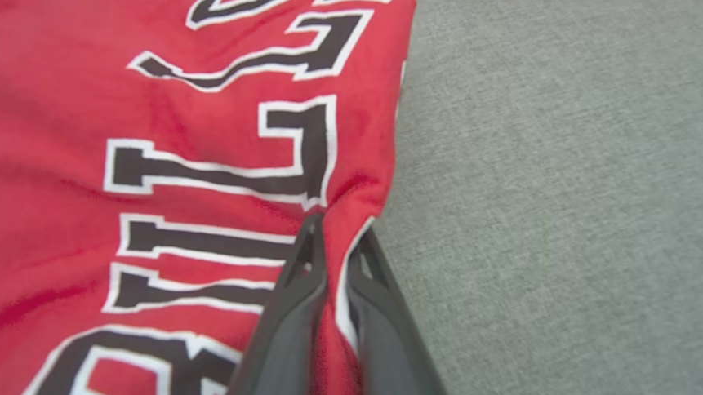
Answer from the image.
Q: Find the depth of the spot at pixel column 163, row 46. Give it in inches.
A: 4.7 inches.
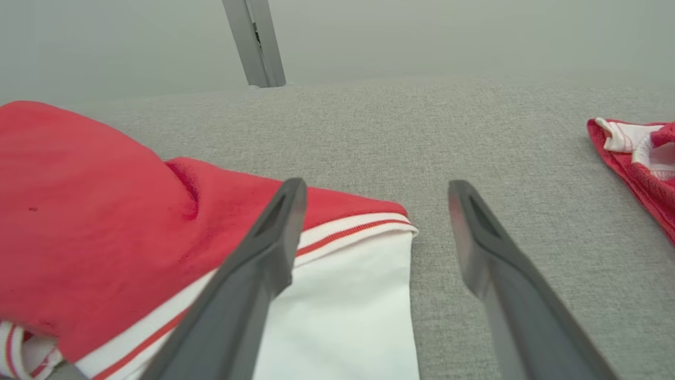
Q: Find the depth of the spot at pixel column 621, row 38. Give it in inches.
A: 23.1 inches.
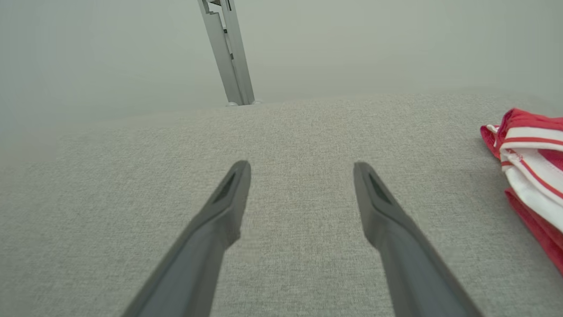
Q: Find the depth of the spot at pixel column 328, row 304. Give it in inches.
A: 6.5 inches.
